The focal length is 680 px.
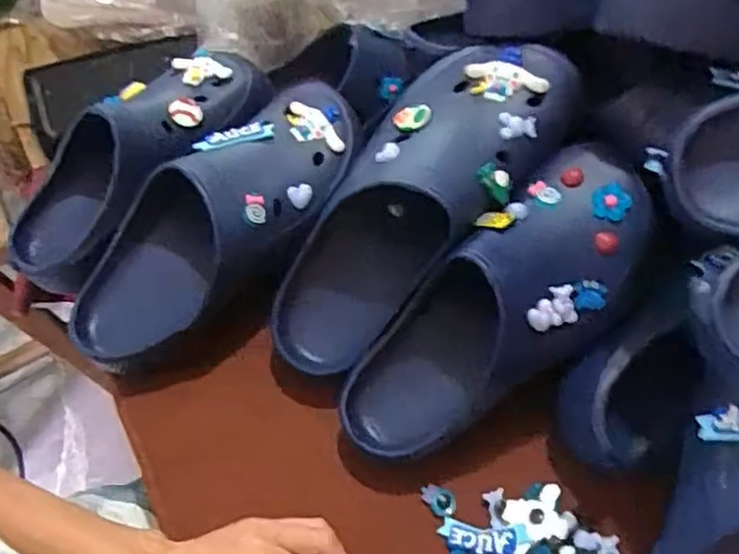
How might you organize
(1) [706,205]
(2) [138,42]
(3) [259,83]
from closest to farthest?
(1) [706,205], (3) [259,83], (2) [138,42]

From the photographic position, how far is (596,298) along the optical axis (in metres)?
0.457

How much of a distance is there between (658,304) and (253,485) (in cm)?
32.2

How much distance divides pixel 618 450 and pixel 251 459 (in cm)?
27.3

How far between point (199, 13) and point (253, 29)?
106 mm

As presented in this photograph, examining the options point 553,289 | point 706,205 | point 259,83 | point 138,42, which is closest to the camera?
point 706,205

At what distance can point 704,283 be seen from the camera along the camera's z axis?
37.3 centimetres

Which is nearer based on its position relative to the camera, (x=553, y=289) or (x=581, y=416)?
(x=553, y=289)

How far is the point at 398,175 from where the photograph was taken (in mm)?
468

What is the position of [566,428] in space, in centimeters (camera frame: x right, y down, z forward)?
(14.5, 11.2, 50.3)

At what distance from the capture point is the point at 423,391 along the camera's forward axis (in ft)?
1.642

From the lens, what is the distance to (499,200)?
0.476 m

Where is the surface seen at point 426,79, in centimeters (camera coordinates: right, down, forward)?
(4.5, -15.6, 53.7)

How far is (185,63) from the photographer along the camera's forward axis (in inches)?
24.29

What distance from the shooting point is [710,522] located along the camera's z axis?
15.66 inches

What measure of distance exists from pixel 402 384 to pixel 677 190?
22.7 centimetres

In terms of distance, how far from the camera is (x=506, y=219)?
18.43 inches

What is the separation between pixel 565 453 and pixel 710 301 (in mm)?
187

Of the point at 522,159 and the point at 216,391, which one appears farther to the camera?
the point at 216,391

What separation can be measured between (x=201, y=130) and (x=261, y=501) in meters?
0.305

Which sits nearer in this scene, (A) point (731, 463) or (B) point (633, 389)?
(A) point (731, 463)

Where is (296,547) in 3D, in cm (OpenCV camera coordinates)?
(-4.6, 17.1, 42.9)

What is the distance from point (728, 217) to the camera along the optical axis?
15.39 inches
